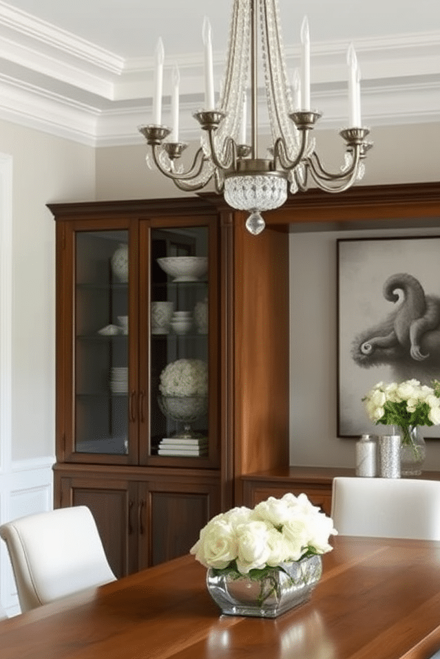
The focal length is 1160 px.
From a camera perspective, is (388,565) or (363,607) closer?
(363,607)

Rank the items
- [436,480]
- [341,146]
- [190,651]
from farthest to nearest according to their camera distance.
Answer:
[341,146] → [436,480] → [190,651]

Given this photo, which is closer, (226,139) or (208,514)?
(226,139)

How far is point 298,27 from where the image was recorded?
4952 mm

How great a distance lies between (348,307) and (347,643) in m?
3.21

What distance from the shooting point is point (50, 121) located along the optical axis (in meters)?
5.68

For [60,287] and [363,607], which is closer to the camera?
[363,607]

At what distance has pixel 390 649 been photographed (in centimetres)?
246

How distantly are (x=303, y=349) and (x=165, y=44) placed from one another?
1630mm

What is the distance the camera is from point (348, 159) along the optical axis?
2834 millimetres

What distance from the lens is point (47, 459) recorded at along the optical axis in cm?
568

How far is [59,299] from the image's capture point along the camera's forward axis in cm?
574

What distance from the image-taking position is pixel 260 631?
265 centimetres

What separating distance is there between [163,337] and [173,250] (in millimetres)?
415

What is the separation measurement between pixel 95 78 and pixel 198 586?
9.96 feet

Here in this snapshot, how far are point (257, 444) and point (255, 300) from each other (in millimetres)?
673

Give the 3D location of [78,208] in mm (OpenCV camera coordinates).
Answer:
(-688, -586, 5656)

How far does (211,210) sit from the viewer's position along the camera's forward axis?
5.40m

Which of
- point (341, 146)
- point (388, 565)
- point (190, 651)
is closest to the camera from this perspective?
point (190, 651)

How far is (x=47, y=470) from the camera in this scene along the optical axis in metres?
5.67

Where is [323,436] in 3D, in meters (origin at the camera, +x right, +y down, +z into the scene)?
(0.51, 0.53, 5.70)

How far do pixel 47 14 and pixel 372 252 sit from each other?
1895mm

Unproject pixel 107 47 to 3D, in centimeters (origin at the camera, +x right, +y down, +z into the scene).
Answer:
(-50, -126, 521)
